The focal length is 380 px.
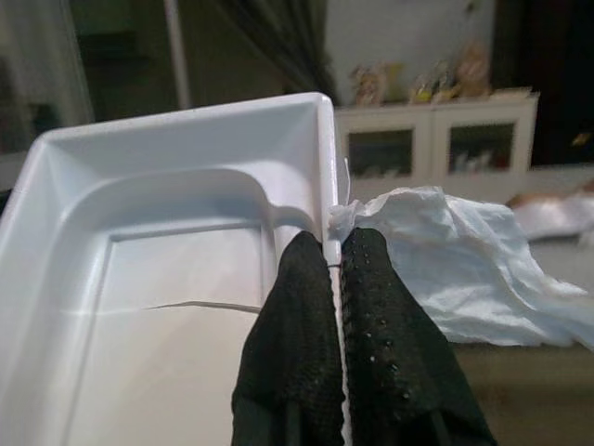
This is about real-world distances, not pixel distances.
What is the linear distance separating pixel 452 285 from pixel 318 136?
58 millimetres

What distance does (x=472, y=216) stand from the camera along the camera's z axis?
9.6cm

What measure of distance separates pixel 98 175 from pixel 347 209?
0.283ft

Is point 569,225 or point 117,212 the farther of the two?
point 569,225

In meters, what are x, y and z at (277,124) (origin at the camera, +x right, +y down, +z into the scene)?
(-0.007, -0.030, 0.116)

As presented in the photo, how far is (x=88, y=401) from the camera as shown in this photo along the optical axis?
110 millimetres

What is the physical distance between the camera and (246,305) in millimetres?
113

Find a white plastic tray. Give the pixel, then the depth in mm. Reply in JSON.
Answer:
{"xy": [177, 278], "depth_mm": 123}

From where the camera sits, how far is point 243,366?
6.5 cm

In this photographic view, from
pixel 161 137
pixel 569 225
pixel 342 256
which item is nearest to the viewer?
pixel 342 256

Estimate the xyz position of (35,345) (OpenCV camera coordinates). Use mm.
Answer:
(-77, 36, 110)

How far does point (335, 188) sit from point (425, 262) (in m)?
0.035

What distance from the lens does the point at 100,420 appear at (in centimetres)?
10.7

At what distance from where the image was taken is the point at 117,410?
0.106m

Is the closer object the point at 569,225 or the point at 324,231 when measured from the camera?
the point at 324,231

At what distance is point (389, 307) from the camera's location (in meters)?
0.065

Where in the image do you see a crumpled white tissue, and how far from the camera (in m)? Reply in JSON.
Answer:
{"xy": [464, 264], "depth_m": 0.103}

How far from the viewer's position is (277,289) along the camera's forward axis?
74mm

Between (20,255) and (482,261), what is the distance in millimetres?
133
